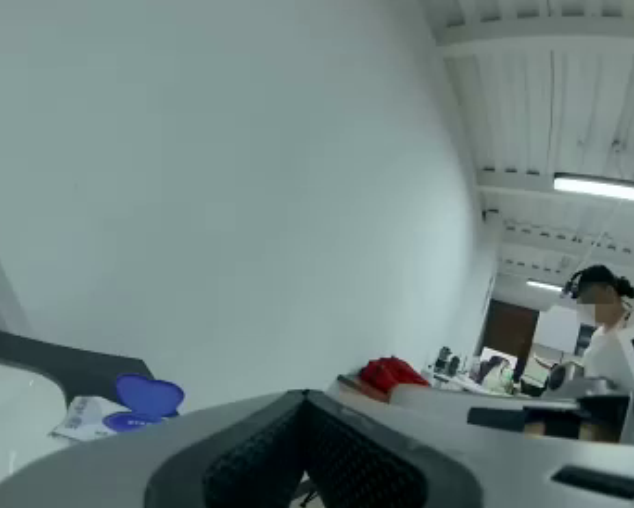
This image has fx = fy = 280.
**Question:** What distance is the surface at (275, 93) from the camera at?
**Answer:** About 70.1 cm from the camera.

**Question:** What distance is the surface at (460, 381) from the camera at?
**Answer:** About 211.0 cm from the camera.

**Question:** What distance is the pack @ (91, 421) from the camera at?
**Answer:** About 25.1 cm from the camera.

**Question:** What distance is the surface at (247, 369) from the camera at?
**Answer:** About 78.4 cm from the camera.

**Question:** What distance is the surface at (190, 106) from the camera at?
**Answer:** About 53.4 cm from the camera.

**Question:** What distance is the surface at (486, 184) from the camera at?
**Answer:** About 255.4 cm from the camera.

